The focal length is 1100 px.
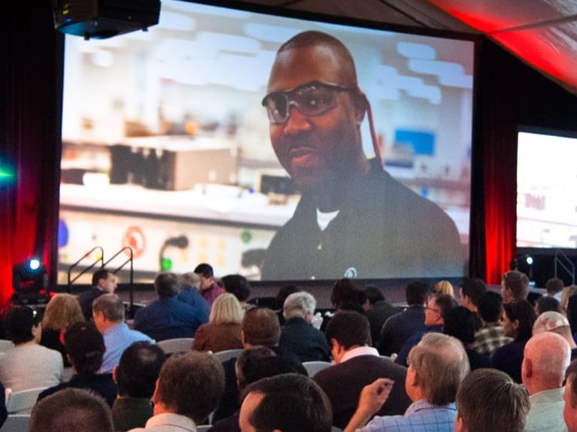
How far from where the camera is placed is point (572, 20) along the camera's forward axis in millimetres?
13645

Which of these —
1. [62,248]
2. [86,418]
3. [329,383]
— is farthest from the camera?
[62,248]

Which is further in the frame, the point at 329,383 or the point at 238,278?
the point at 238,278

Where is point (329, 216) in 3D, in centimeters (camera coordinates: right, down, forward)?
(52, 0, 1348)

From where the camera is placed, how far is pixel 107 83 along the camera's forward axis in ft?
39.6

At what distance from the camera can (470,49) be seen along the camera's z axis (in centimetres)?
1480

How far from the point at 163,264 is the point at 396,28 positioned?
436cm

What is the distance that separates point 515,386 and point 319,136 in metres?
10.7

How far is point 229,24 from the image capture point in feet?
42.0

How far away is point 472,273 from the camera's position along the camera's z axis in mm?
15083

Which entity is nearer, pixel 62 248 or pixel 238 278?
pixel 238 278

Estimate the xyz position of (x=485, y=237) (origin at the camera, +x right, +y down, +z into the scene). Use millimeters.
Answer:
(2793, 309, 15397)

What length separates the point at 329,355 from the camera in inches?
255

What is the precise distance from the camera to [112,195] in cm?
1220

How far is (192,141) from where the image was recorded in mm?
12538

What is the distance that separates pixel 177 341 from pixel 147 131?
5.92m

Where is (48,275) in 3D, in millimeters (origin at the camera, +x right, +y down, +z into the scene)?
(-2499, 618, 11910)

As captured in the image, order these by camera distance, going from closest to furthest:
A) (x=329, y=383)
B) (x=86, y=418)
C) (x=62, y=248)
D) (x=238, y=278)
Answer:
(x=86, y=418)
(x=329, y=383)
(x=238, y=278)
(x=62, y=248)

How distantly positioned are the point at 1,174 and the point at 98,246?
126cm

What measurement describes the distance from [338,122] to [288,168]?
90 centimetres

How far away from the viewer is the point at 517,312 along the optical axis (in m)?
6.59

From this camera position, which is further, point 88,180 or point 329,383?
point 88,180

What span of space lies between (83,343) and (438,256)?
10123 millimetres
